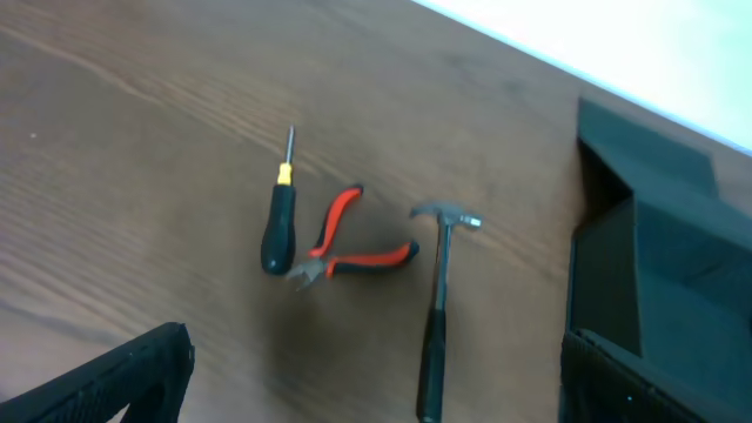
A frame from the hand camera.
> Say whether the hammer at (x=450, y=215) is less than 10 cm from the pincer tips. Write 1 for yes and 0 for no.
0
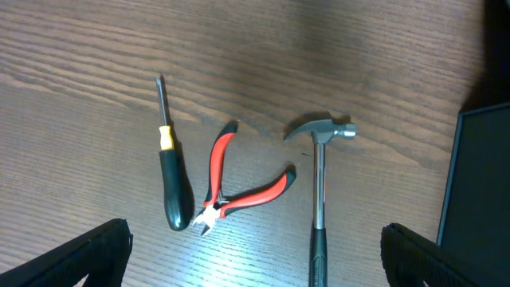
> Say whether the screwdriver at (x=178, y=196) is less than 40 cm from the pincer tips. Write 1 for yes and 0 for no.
1
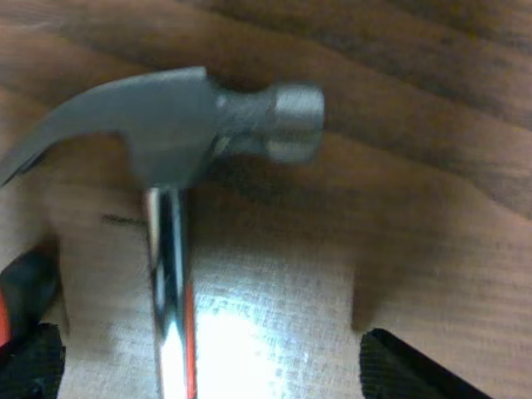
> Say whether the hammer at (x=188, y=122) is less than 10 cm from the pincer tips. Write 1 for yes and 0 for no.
1
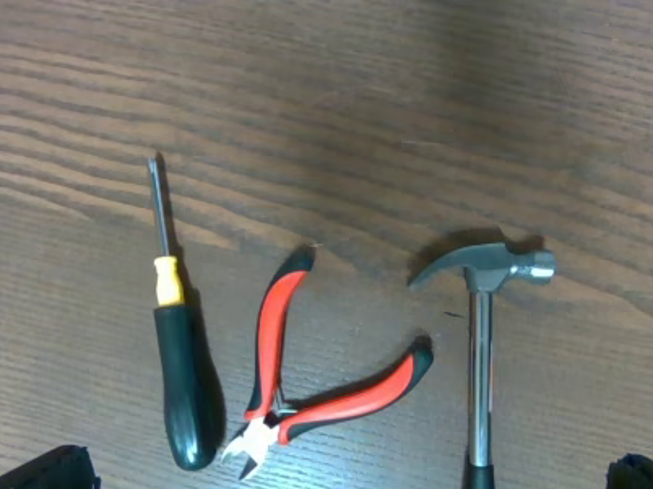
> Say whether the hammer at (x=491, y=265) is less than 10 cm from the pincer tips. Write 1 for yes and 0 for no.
0
